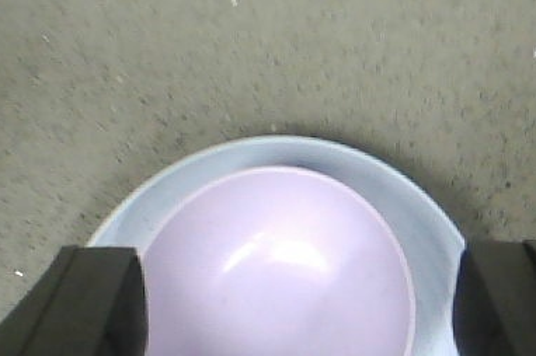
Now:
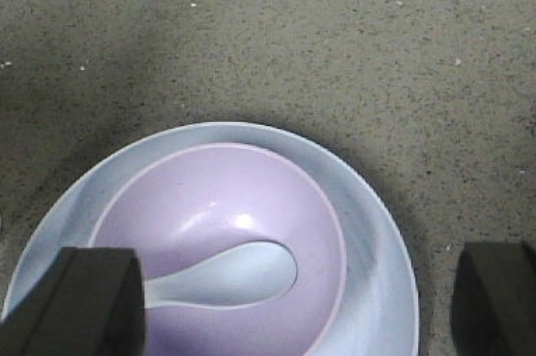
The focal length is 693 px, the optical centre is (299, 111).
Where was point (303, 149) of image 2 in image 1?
[362, 167]
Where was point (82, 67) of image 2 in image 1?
[119, 78]
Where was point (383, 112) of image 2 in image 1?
[452, 115]
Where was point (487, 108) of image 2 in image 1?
out of view
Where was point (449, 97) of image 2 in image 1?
[528, 93]
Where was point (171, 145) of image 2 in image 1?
[215, 167]
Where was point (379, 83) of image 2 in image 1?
[446, 81]
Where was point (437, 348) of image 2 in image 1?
out of view
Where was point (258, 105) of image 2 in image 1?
[310, 113]
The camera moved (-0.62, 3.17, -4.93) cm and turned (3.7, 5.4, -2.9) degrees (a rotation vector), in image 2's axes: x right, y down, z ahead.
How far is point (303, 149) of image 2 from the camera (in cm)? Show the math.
Same point in image 1: (362, 167)
Lens distortion: small
Without the rotation = (362, 167) rotated by (-3.7, -5.4, 2.9) degrees = (293, 214)
Shift in y = 214 − 149 = 65 px
Pixels from centre = 214 − 111 = 103 px
Depth = (focal length × move down − pixels from centre × move ahead) / shift = (693 × 3.17 − 103 × (-4.93)) / 65 = (2196.81 − (-507.79)) / 65 = 2704.6 / 65 = 41.6 cm
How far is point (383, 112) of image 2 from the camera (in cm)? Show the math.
Same point in image 1: (452, 115)
Lens distortion: small
Without the rotation = (452, 115) rotated by (-3.7, -5.4, 2.9) degrees = (384, 165)
Shift in y = 165 − 112 = 53 px
Pixels from centre = 165 − 111 = 54 px
Depth = (focal length × move down − pixels from centre × move ahead) / shift = (693 × 3.17 − 54 × (-4.93)) / 53 = (2196.81 − (-266.22)) / 53 = 2463.03 / 53 = 46.5 cm
